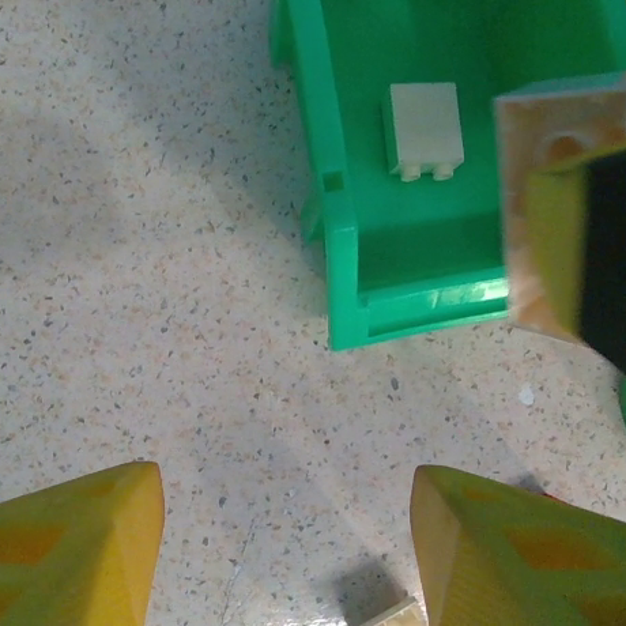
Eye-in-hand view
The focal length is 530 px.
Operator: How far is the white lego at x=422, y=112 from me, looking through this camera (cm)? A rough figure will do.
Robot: The white lego at x=422, y=112 sits about 24 centimeters away.
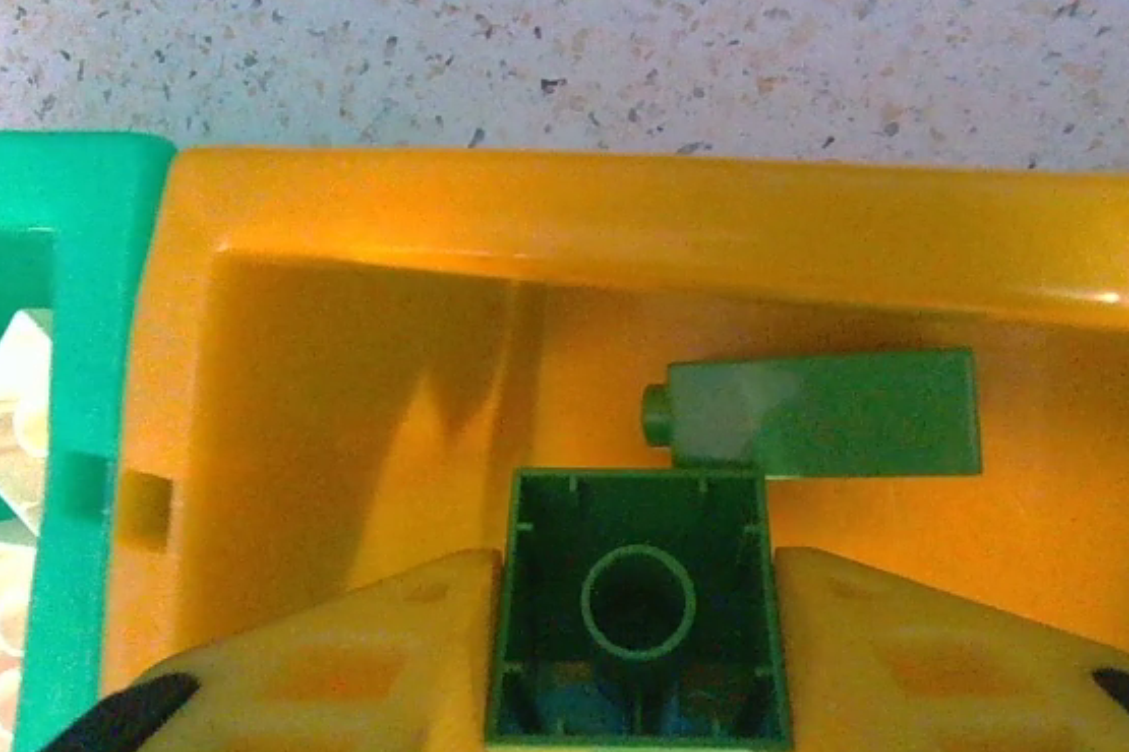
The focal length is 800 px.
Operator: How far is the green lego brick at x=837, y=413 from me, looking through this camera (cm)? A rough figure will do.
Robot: The green lego brick at x=837, y=413 sits about 10 centimeters away.
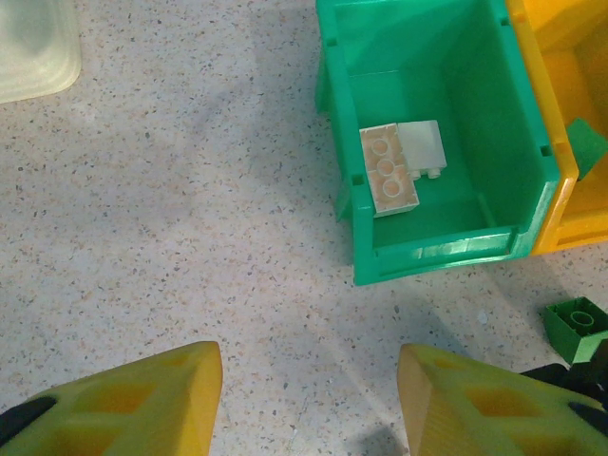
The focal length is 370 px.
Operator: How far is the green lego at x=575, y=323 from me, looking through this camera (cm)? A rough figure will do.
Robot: The green lego at x=575, y=323 sits about 25 centimeters away.
